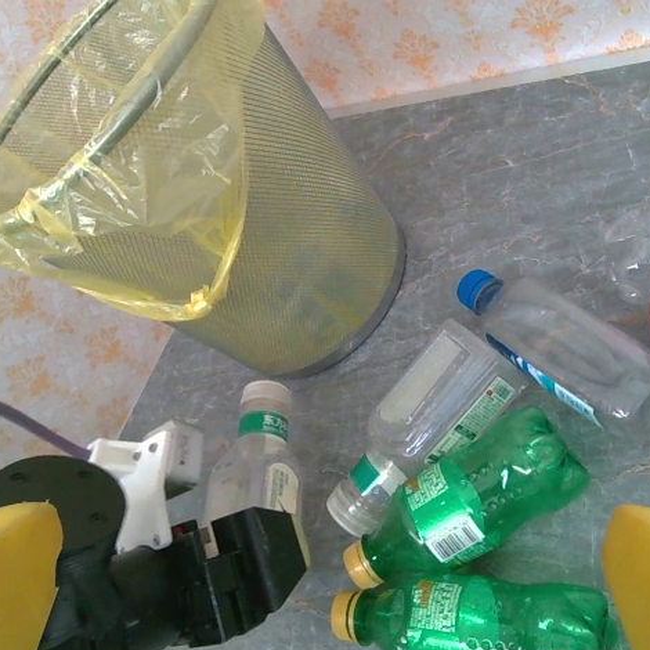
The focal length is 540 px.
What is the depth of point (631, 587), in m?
0.086
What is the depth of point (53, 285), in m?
0.634
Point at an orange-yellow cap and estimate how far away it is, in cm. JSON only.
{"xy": [358, 567], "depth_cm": 34.5}
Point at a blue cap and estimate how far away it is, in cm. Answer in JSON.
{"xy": [475, 282], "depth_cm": 40.1}
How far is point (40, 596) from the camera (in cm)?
8.7
